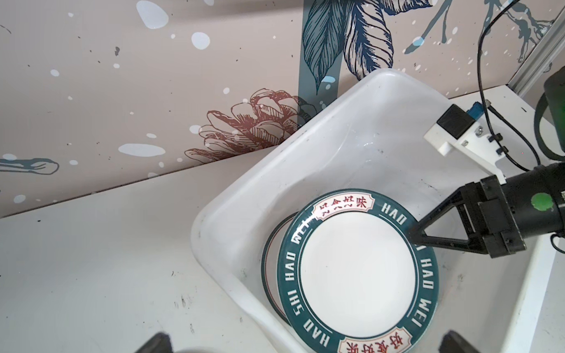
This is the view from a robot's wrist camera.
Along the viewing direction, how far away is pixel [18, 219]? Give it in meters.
0.454 m

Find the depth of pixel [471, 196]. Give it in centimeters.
25.6 cm

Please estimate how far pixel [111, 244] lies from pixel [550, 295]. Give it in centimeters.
68.1 cm

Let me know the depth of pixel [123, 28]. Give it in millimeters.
353 mm

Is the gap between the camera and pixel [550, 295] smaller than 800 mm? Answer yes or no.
yes

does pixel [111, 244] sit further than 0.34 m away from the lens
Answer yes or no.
yes

